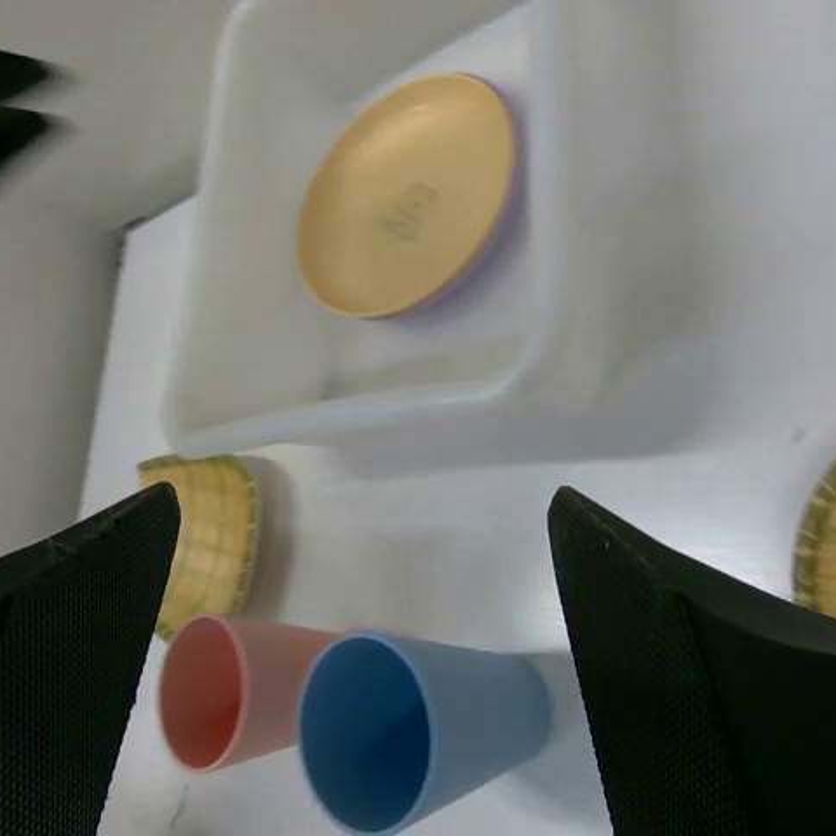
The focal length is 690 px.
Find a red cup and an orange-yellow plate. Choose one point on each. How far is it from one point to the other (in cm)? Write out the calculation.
Red cup: pixel (255, 709), depth ≈ 37.1 cm
Orange-yellow plate: pixel (404, 204), depth ≈ 53.4 cm
Offset across the image ≈ 33.5 cm
Depth offset = 53.4 - 37.1 = 16.3 cm
Total distance = sqrt(offset across the image^2 + depth offset^2) = sqrt(33.5^2 + 16.3^2) = 37.3 cm
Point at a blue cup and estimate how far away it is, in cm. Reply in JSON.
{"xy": [410, 721], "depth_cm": 37.8}
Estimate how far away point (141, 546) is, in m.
0.128
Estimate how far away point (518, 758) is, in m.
0.362
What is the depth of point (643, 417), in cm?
38.8
